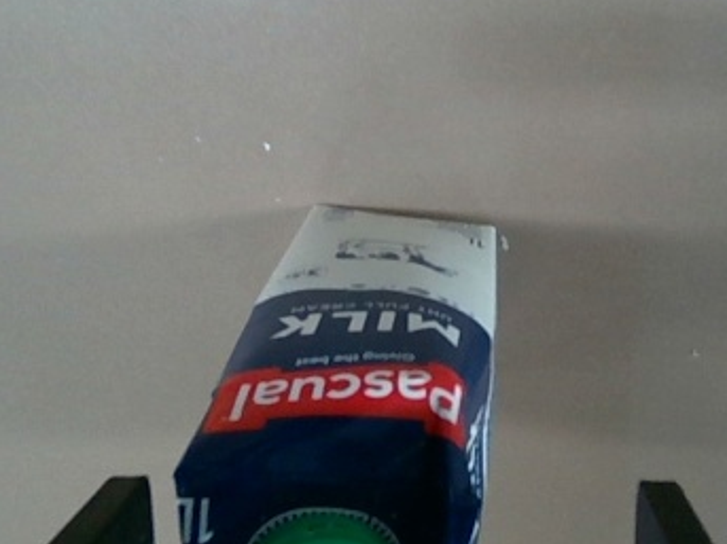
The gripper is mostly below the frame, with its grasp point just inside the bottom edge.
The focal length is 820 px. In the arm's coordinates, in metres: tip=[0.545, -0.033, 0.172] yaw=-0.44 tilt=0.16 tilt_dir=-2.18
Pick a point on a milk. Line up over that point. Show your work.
Milk: at (357, 424)
Going straight down, the gripper lands at: (393, 528)
Gap right in the image: about -0.007 m
Gap up in the image: about 0.020 m
Image right, in the arm's axes = (cos(yaw), sin(yaw)) = (cos(-0.44), sin(-0.44)) = (0.905, -0.426)
Image up, in the arm's axes = (-sin(yaw), cos(yaw)) = (0.426, 0.905)
Move = gap right * image right + gap up * image up = -0.007 * (0.905, -0.426) + 0.020 * (0.426, 0.905) = (0.002, 0.021) m
Target = tip + move = (0.545, -0.033) + (0.002, 0.021) = (0.547, -0.012) m
Length of the move = sqrt(0.002^2 + 0.021^2) = 0.021 m
Lined up already (within 0.02 m)? 0.021 >= 0.02, so no
